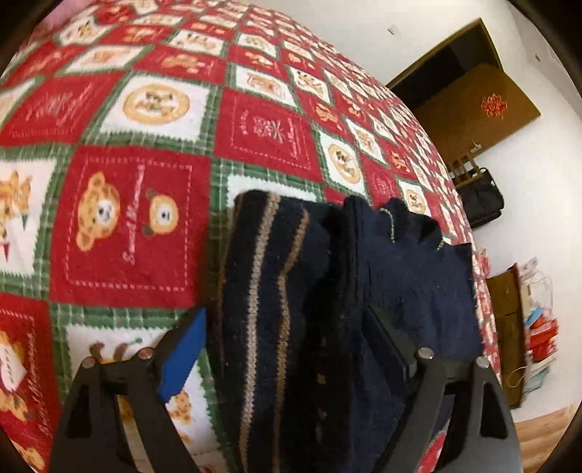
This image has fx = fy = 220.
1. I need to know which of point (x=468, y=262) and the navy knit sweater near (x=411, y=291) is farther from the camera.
As for point (x=468, y=262) and the navy knit sweater near (x=411, y=291), the farther away is point (x=468, y=262).
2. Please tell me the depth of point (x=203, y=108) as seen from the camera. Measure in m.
The depth of point (x=203, y=108) is 0.139 metres.
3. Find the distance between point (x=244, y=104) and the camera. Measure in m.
By my estimate, point (x=244, y=104) is 0.165 metres from the camera.
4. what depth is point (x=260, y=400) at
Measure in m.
The distance between the lens and point (x=260, y=400) is 0.088 metres.
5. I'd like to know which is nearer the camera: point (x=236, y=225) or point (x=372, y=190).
Looking at point (x=236, y=225) and point (x=372, y=190), the camera sits closer to point (x=236, y=225).
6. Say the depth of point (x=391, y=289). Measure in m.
The picture puts point (x=391, y=289) at a depth of 0.141 metres.
